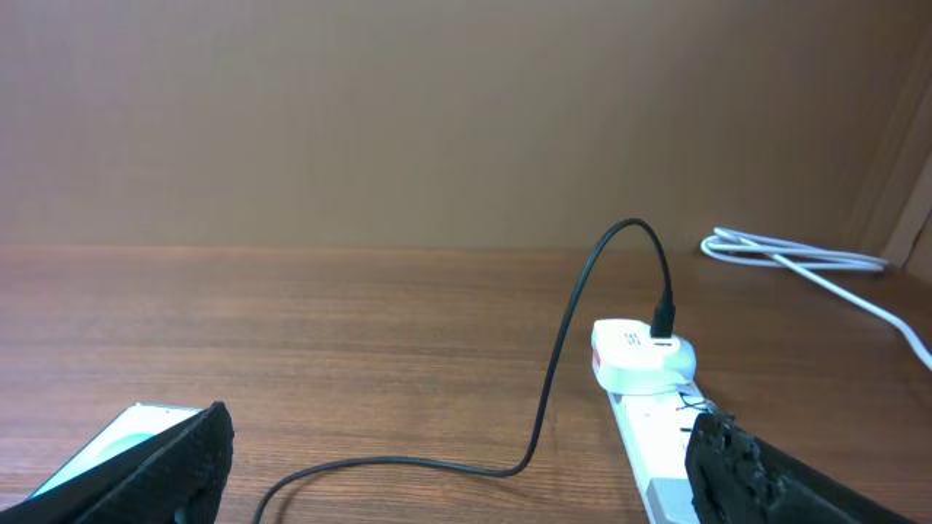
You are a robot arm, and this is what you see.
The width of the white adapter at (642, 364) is 3in.
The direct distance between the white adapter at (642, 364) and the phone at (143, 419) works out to 14in.
